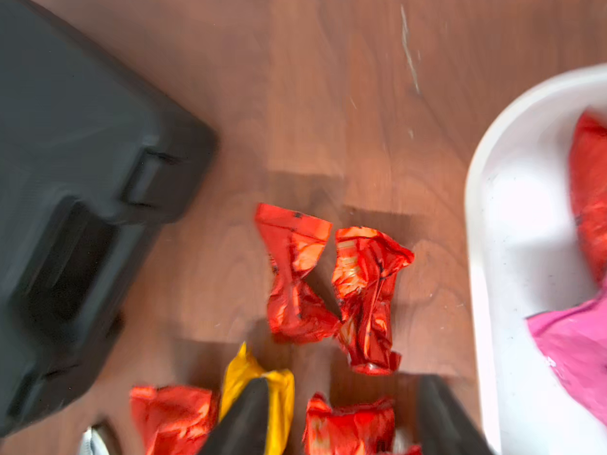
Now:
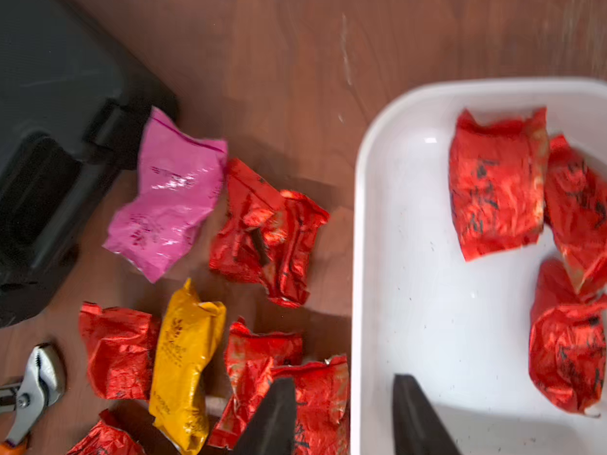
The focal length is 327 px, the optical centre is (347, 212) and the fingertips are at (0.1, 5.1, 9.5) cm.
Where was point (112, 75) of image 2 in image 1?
[144, 120]
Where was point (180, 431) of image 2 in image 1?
out of view
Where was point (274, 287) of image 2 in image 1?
[356, 351]
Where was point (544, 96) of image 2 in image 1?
out of view
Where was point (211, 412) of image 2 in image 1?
out of view
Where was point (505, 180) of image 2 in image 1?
out of view
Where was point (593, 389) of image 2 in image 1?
out of view
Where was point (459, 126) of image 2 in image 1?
[582, 131]
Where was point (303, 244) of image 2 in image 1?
[382, 291]
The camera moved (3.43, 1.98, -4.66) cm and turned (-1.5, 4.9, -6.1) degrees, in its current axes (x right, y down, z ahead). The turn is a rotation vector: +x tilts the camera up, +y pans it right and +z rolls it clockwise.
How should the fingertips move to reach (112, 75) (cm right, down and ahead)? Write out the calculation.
Same point in image 1: (144, 120)
Lens distortion: small
With the camera's turn undone = (144, 120) rotated by (1.5, -4.9, 6.1) degrees = (113, 81)
Shift in y = 81 - 75 = 6 px, too small to triangulate
Estimated depth ≈ 22.6 cm
Right of the camera ≈ -16.3 cm
Down from the camera ≈ -8.8 cm
From the fingertips = (right, down, depth) - fingertips = (-16.3, -8.8, 22.6) - (0.1, 5.1, 9.5) = (-16.4, -13.9, 13.1) cm
Between the fingers? no
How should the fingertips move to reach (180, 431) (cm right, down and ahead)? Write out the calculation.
Same point in image 1: out of view, so can't triangulate
Estimated depth ≈ 24.1 cm
Right of the camera ≈ -12.3 cm
Down from the camera ≈ 15.1 cm
From the fingertips = (right, down, depth) - fingertips = (-12.3, 15.1, 24.1) - (0.1, 5.1, 9.5) = (-12.4, 10.0, 14.6) cm
Between the fingers? no
